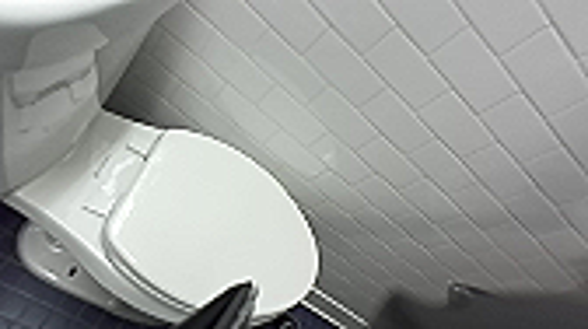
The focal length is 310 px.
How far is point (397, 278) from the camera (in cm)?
96.9
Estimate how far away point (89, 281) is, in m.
0.823
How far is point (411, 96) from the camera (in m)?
0.577
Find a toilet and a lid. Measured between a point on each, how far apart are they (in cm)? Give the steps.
Toilet: pixel (166, 222), depth ≈ 54.4 cm
Lid: pixel (208, 232), depth ≈ 58.5 cm
Difference across the image ≈ 6.8 cm
Depth difference = 58.5 - 54.4 = 4.1 cm
Distance = sqrt(difference across the image^2 + depth difference^2) = sqrt(6.8^2 + 4.1^2) = 7.9 cm
